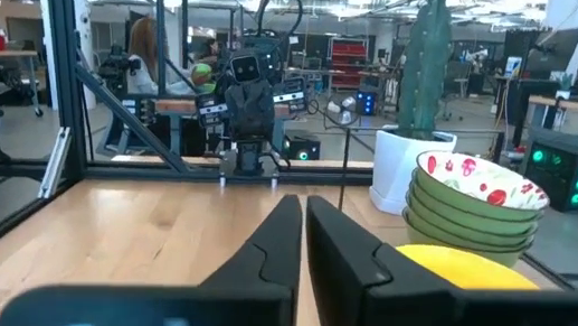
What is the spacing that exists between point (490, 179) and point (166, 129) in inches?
78.86

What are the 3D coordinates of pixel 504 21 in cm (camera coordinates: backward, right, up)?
(-455.6, 264.9, 173.7)

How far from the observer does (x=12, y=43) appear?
417.6 cm

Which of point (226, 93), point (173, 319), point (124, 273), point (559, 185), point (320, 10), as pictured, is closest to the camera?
point (173, 319)

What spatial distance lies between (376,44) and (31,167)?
4595 millimetres

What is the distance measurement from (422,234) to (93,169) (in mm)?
678

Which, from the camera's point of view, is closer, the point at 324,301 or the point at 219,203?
the point at 324,301

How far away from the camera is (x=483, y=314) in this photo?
3.6 centimetres

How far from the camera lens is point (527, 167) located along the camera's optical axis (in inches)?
137.64

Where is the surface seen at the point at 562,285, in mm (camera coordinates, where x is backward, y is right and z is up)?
(-483, 349, -156)

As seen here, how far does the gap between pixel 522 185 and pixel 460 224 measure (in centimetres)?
10.7

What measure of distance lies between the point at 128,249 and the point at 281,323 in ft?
1.69

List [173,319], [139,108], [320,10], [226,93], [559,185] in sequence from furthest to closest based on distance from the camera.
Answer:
[320,10], [559,185], [139,108], [226,93], [173,319]

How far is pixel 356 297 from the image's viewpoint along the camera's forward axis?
0.07 meters

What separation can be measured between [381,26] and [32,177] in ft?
15.31

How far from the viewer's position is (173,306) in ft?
0.11

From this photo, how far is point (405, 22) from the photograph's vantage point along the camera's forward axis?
469.3 cm

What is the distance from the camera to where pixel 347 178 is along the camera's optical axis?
805mm

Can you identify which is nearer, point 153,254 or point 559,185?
point 153,254

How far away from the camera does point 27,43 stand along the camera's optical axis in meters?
4.23

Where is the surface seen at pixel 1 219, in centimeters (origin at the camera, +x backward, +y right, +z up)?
(-54.9, -45.7, -8.9)

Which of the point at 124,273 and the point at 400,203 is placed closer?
the point at 124,273

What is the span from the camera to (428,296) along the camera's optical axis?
0.04 metres
